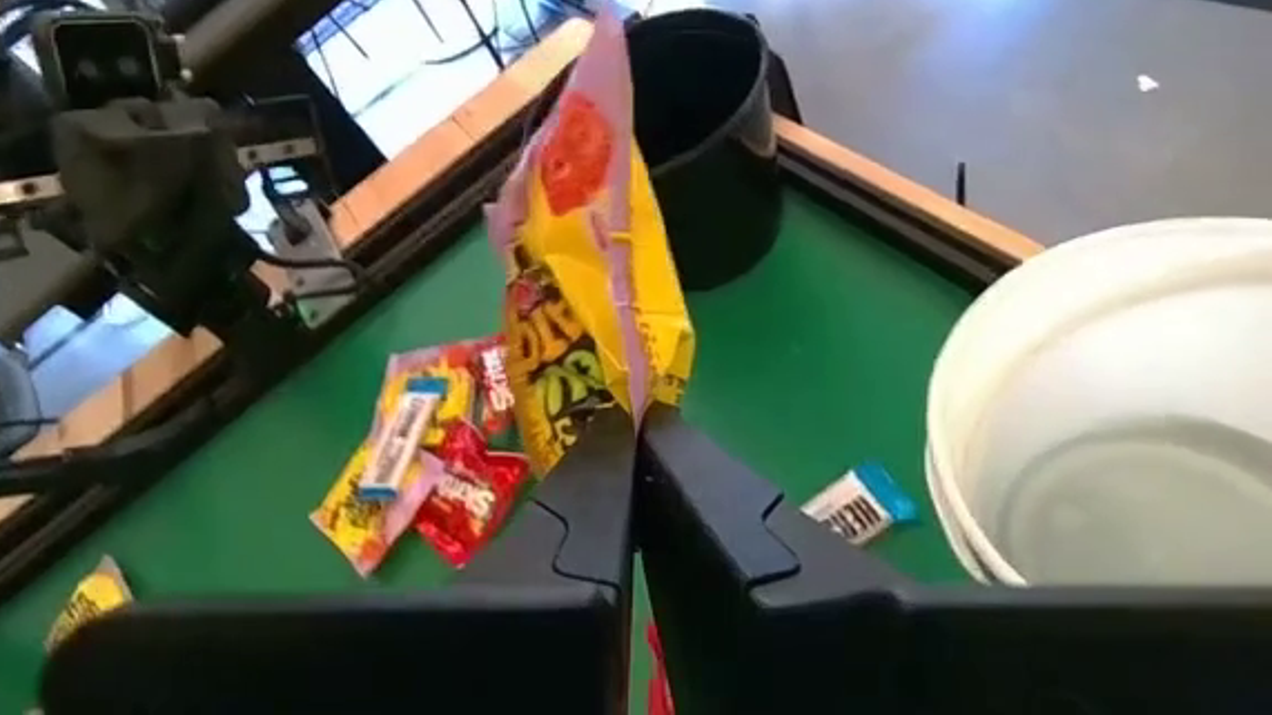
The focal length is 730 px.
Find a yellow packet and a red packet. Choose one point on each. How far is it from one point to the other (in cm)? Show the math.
Yellow packet: pixel (105, 580), depth ≈ 51.7 cm
Red packet: pixel (462, 513), depth ≈ 42.3 cm
Offset in the image plane ≈ 28.2 cm
Depth offset = 51.7 - 42.3 = 9.4 cm
Straight-line distance = √(offset in the image plane² + depth offset²) = √(28.2² + 9.4²) = 29.7 cm
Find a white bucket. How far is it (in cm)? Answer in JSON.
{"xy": [1101, 406], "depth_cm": 29.8}
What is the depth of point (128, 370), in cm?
69.5
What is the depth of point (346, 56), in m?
2.97
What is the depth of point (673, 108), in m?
0.48
